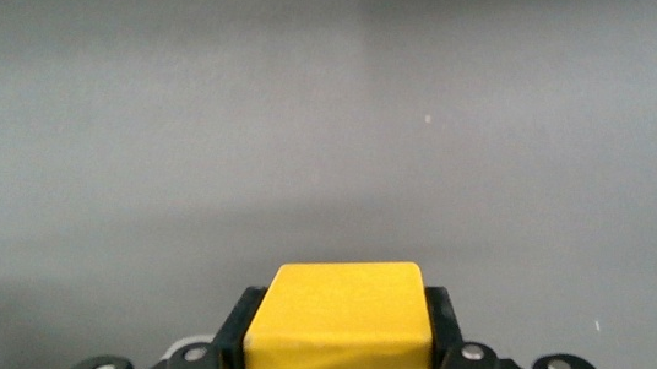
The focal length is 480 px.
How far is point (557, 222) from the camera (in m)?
0.45
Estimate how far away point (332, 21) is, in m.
0.45
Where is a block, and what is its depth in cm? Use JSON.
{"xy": [337, 341], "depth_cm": 11.8}
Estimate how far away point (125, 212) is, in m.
0.51
